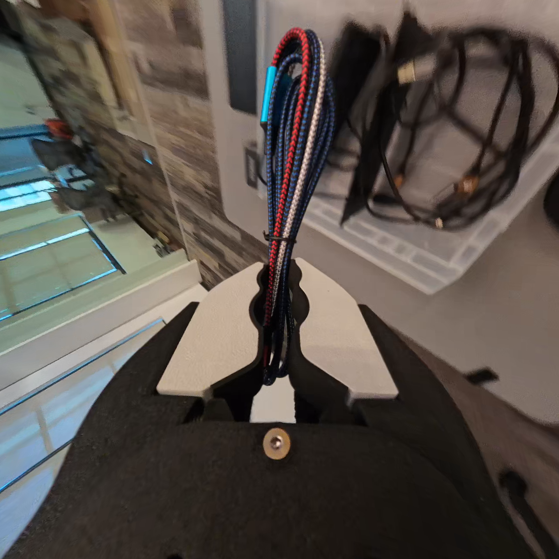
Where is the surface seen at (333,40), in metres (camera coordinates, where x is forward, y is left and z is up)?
(0.294, -0.068, 0.300)

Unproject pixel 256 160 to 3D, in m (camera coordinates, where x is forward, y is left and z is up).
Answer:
(0.407, 0.040, 0.206)

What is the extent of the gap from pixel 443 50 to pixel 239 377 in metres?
0.318

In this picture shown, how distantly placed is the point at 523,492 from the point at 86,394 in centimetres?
351.6

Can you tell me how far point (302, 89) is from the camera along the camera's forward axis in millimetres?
102

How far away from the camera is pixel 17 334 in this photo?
8.157 feet

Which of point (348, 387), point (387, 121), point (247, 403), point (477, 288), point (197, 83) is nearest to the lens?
point (348, 387)

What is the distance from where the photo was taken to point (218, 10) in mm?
385

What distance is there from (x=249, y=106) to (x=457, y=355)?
0.561 metres

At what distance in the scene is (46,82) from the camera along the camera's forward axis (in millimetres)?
4446

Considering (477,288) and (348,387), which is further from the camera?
(477,288)

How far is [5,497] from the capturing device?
187.9cm

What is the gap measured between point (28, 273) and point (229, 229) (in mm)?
3770

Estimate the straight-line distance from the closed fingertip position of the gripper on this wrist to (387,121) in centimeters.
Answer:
23.7

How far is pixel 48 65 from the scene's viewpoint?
3.832 metres

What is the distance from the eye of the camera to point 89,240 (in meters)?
4.299

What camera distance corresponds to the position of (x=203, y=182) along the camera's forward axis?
7.007ft

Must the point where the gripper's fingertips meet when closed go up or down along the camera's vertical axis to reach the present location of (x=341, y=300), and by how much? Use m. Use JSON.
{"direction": "down", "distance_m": 0.017}

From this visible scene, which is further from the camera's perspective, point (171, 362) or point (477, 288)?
point (477, 288)

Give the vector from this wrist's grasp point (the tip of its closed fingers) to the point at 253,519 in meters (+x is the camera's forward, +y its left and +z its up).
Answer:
(-0.104, 0.003, -0.049)

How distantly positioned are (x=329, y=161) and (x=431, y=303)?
275 millimetres

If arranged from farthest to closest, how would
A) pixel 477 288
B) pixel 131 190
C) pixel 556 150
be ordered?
pixel 131 190 > pixel 477 288 > pixel 556 150

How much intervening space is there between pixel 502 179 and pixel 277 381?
260.4 centimetres

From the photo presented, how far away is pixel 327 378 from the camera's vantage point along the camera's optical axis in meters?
0.067

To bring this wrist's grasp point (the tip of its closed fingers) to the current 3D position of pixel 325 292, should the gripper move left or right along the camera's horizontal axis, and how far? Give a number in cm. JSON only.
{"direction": "right", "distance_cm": 2.1}

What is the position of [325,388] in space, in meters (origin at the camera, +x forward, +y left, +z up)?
(0.066, -0.013, -0.031)

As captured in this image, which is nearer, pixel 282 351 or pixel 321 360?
pixel 321 360
